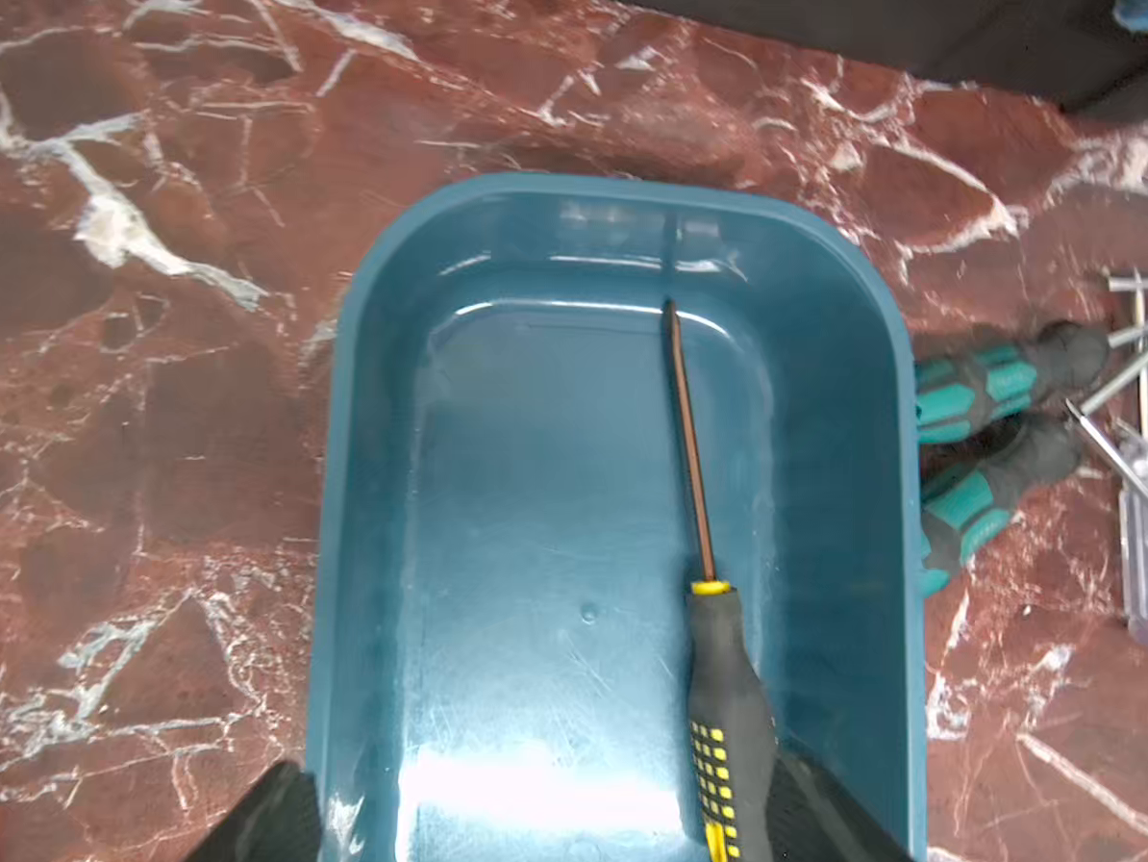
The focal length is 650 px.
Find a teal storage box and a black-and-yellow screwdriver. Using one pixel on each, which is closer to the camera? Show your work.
Teal storage box: pixel (339, 443), depth: about 16.6 cm
Black-and-yellow screwdriver: pixel (724, 712), depth: about 21.3 cm
Depths: 16.6 < 21.3
Answer: teal storage box
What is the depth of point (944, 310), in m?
0.266
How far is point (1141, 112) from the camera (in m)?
0.266
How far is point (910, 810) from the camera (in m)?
0.176
